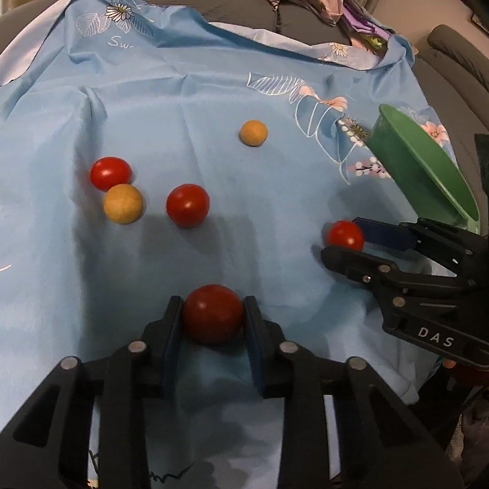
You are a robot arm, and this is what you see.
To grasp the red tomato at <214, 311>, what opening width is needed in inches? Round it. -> 1 inch or so.
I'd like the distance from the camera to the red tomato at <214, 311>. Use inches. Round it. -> 4 inches or so.
